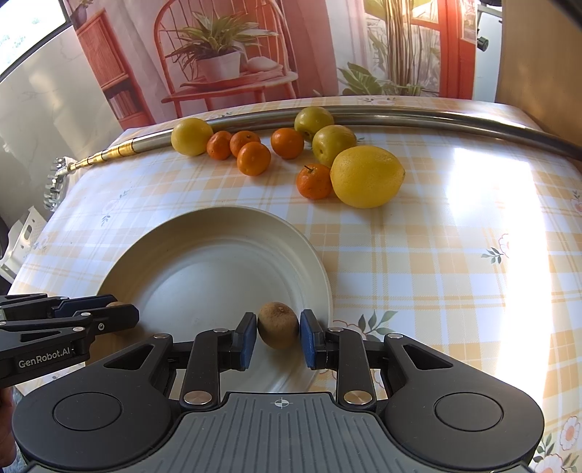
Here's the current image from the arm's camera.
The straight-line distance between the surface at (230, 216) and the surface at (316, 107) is 174mm.
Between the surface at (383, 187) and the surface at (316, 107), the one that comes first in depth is the surface at (383, 187).
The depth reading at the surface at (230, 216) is 230mm.
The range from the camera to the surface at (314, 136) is 266mm.
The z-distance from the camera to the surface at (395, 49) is 493mm.
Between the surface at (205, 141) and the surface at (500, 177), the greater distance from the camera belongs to the surface at (205, 141).
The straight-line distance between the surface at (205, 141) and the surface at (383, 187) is 244mm.
